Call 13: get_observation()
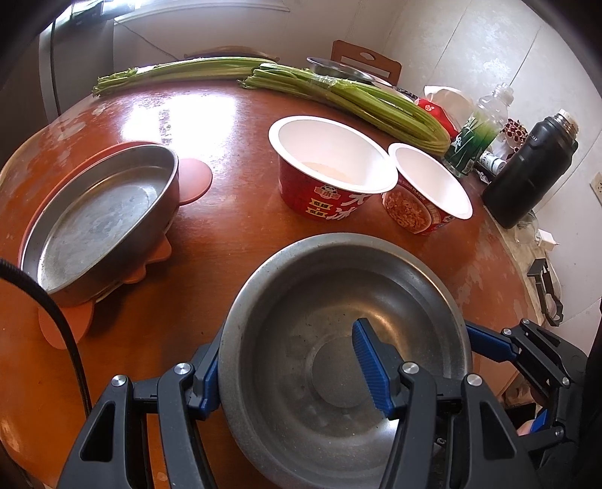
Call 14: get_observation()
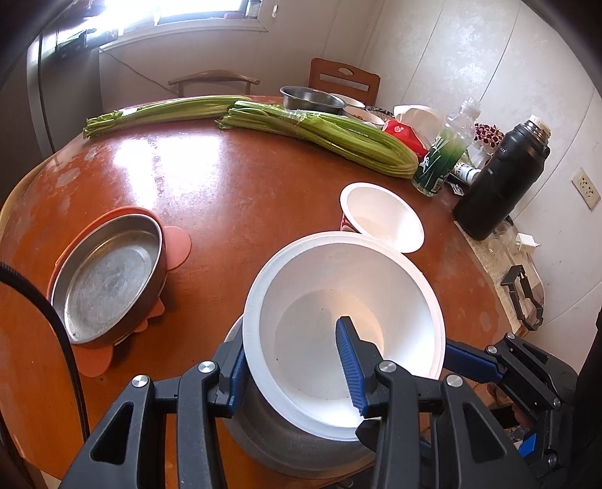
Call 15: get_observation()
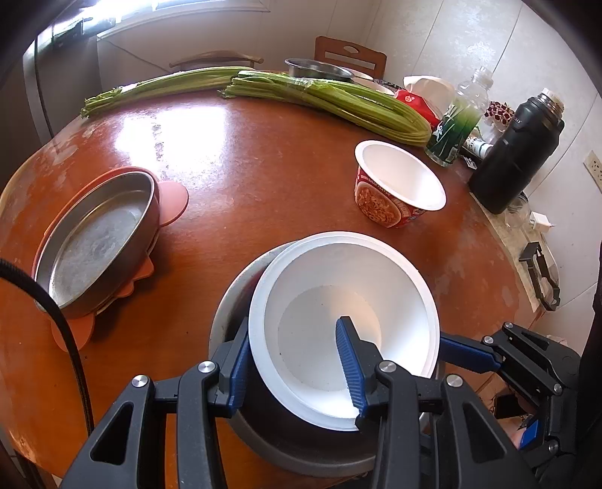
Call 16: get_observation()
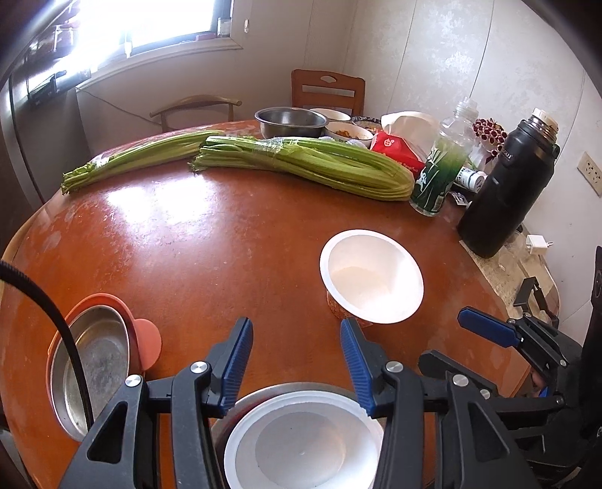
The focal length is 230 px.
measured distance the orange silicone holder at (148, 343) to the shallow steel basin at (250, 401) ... 99 mm
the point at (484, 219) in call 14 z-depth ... 339 mm
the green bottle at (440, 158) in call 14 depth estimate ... 342 mm
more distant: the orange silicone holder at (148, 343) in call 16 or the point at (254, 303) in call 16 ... The point at (254, 303) in call 16
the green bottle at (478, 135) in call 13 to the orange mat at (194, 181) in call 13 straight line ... 447 mm
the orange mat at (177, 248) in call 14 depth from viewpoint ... 181 mm
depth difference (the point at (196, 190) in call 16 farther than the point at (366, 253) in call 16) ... 85 mm
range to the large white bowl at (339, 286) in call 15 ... 148 mm
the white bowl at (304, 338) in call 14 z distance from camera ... 140 mm
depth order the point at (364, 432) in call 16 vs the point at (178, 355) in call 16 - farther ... The point at (178, 355) in call 16
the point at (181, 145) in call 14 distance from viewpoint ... 332 mm
